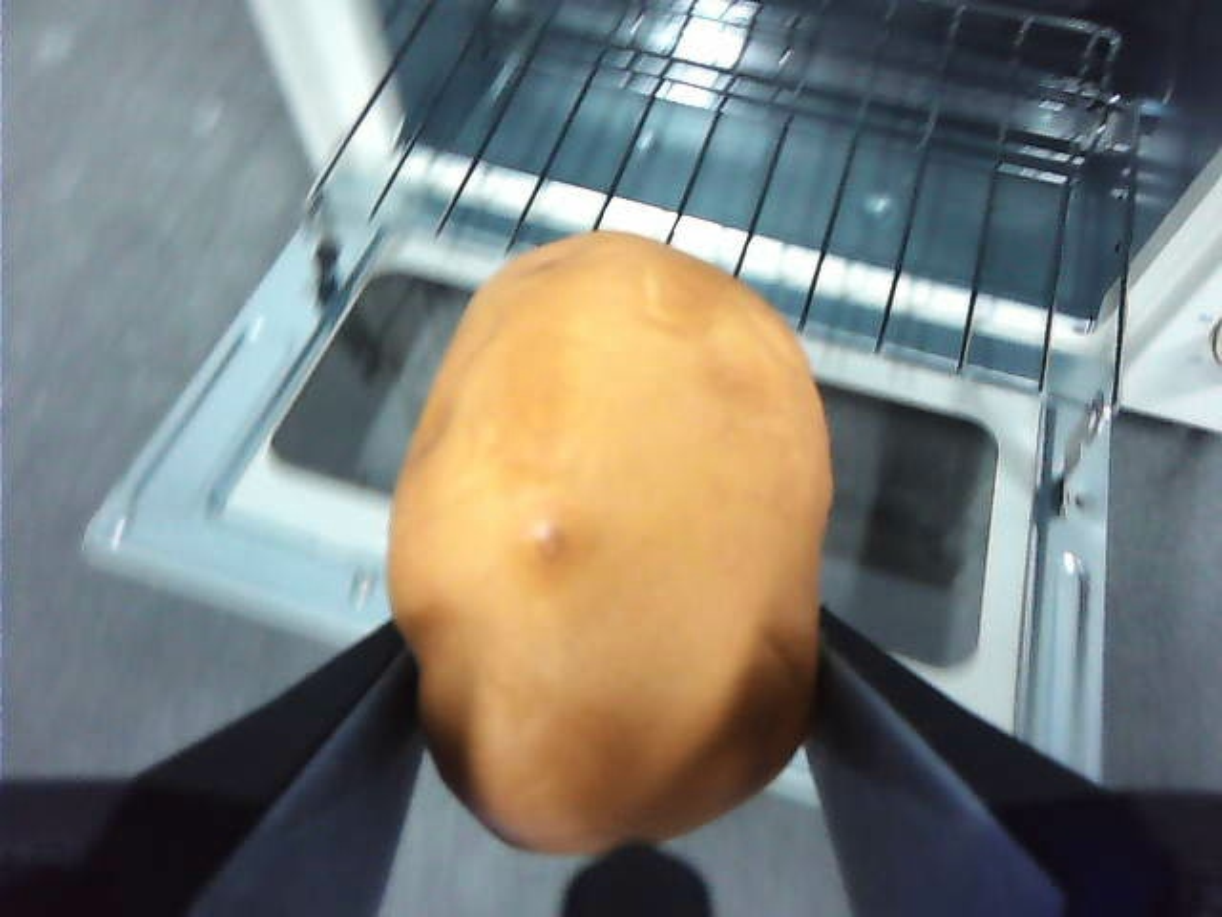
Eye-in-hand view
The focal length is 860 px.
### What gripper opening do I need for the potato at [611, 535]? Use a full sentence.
In reality, the potato at [611, 535] is 5.3 cm wide.

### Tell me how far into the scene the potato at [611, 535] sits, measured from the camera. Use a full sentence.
From the viewpoint of this photo, the potato at [611, 535] is 9.1 cm away.

